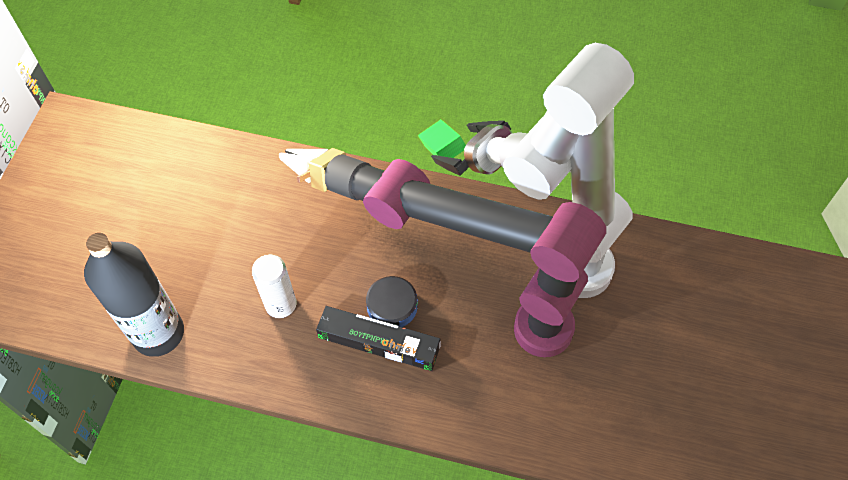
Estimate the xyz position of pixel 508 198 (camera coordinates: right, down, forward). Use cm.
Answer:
(15.1, -7.4, 164.0)

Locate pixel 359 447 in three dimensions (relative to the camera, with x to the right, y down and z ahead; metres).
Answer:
(-0.161, 0.519, 2.287)

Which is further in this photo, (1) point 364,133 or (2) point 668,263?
(1) point 364,133

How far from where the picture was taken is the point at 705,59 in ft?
9.423

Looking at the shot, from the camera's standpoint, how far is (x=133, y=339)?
56.81 inches

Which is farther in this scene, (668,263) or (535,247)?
(668,263)

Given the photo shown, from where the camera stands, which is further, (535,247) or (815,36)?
(815,36)

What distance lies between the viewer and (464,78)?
112.06 inches

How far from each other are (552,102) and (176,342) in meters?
0.739

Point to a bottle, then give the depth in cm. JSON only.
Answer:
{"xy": [132, 295], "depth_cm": 131.6}

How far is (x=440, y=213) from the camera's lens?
4.395ft

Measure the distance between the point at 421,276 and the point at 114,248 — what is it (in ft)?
1.706

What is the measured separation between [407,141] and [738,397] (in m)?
1.494

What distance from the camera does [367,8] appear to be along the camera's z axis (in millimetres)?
2990

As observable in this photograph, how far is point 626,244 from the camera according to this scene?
5.223 ft

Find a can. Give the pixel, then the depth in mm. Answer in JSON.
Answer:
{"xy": [274, 286], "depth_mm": 1426}

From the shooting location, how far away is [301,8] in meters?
2.994

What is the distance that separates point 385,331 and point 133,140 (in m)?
0.630

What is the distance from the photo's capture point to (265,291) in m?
1.440
